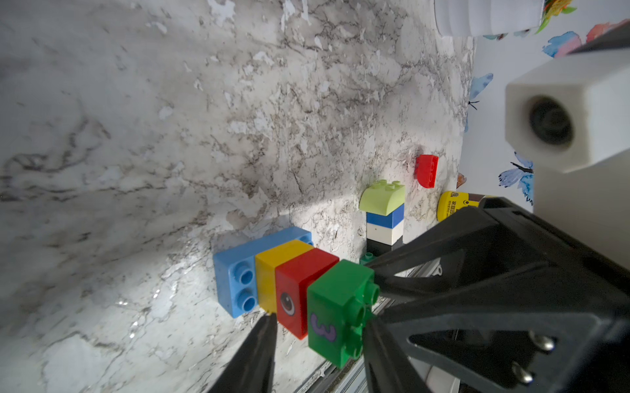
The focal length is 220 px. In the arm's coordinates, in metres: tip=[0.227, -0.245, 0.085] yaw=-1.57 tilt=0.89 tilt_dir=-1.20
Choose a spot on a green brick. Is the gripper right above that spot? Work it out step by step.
Green brick: at (341, 306)
Where the gripper would land: (291, 307)
Error right in the image ~ 0.004 m
Error up in the image ~ 0.010 m
Image right, in the arm's axes = (cos(yaw), sin(yaw)) = (cos(-1.57), sin(-1.57)) = (0.001, -1.000)
Image up, in the arm's axes = (-sin(yaw), cos(yaw)) = (1.000, 0.001)
Move = error right * image right + error up * image up = 0.004 * (0.001, -1.000) + 0.010 * (1.000, 0.001) = (0.010, -0.004) m
Goal = tip + move = (0.227, -0.245) + (0.010, -0.004) = (0.237, -0.249) m
Length of the move = sqrt(0.010**2 + (-0.004)**2) = 0.011 m
Lined up (within 0.02 m)? 0.011 < 0.02, so yes
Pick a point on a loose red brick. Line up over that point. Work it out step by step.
Loose red brick: at (426, 170)
Where the gripper would land: (291, 307)
Error right in the image ~ 0.305 m
Error up in the image ~ 0.046 m
Image right, in the arm's axes = (cos(yaw), sin(yaw)) = (cos(-1.57), sin(-1.57)) = (0.001, -1.000)
Image up, in the arm's axes = (-sin(yaw), cos(yaw)) = (1.000, 0.001)
Move = error right * image right + error up * image up = 0.305 * (0.001, -1.000) + 0.046 * (1.000, 0.001) = (0.046, -0.305) m
Goal = tip + move = (0.227, -0.245) + (0.046, -0.305) = (0.273, -0.550) m
Length of the move = sqrt(0.046**2 + (-0.305)**2) = 0.308 m
Already lined up (within 0.02 m)? 0.308 >= 0.02, so no
